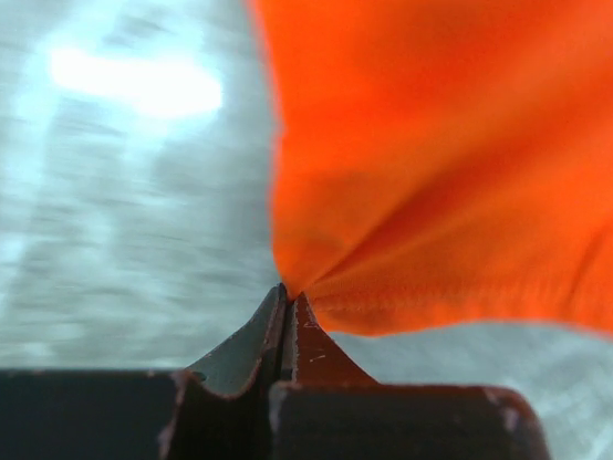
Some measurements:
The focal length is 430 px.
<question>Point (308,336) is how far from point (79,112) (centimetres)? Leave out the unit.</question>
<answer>8.8</answer>
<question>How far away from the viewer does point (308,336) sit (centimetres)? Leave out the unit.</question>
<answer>9.8</answer>
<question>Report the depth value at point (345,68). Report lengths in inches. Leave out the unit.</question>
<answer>4.6</answer>
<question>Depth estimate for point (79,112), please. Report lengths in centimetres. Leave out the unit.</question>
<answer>12.0</answer>
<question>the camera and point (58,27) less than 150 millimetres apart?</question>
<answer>Yes.</answer>
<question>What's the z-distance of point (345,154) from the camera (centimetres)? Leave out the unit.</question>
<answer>12.7</answer>
